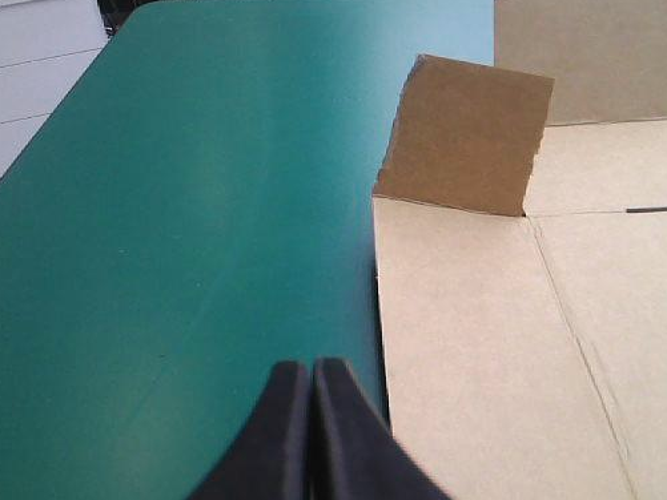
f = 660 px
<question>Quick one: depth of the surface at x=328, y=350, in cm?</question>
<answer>Roughly 34.1 cm from the viewpoint.</answer>
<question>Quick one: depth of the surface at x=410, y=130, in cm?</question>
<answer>Roughly 38.8 cm from the viewpoint.</answer>
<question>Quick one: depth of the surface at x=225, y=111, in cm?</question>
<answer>Roughly 53.2 cm from the viewpoint.</answer>
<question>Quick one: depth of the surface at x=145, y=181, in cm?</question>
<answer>Roughly 46.3 cm from the viewpoint.</answer>
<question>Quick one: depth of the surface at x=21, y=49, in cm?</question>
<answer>Roughly 134.1 cm from the viewpoint.</answer>
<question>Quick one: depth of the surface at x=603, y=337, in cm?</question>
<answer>Roughly 33.9 cm from the viewpoint.</answer>
